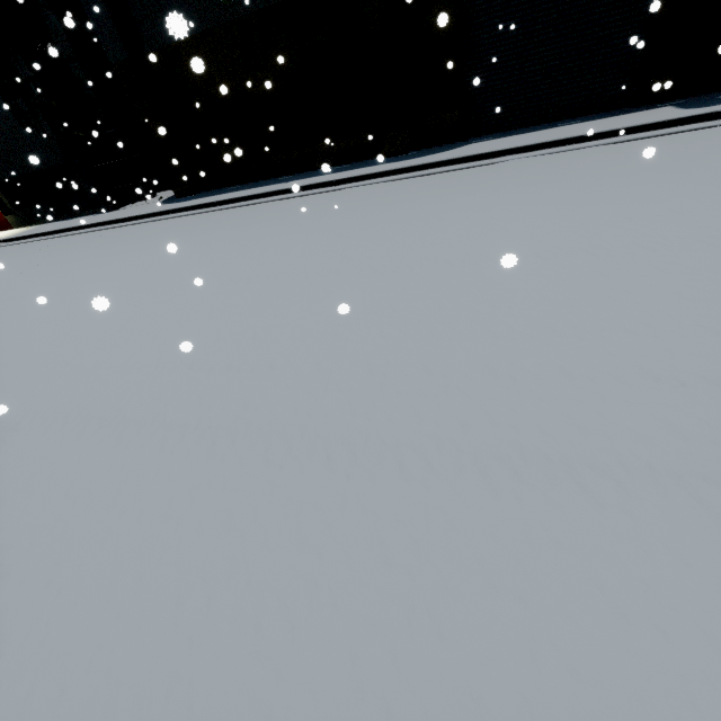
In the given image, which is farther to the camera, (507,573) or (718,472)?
(718,472)

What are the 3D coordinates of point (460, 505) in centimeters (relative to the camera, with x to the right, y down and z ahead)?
(71, 103, 256)

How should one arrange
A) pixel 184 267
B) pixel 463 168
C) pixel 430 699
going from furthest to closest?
pixel 463 168, pixel 184 267, pixel 430 699

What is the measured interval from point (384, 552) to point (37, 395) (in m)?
5.59

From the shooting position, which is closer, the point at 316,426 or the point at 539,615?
the point at 539,615

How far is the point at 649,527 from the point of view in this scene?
2.20 meters

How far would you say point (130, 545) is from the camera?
2.87 meters

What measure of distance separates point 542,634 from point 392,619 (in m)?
0.80

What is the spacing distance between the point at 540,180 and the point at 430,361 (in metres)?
6.72

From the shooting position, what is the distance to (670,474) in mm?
2422

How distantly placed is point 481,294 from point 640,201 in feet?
12.5

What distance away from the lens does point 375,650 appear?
200 centimetres

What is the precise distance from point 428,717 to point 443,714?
7 centimetres

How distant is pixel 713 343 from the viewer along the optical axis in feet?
10.7

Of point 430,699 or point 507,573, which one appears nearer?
point 430,699

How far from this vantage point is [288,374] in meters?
4.26

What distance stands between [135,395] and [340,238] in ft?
16.9

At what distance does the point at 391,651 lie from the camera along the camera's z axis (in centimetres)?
198

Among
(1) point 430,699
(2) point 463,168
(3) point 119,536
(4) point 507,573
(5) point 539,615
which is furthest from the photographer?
(2) point 463,168

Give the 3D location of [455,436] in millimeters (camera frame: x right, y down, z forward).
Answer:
(803, 641, 3041)

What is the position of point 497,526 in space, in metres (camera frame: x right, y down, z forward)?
(0.90, 1.10, 2.38)

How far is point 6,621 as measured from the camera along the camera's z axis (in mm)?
2596

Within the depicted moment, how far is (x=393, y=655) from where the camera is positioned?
197 centimetres
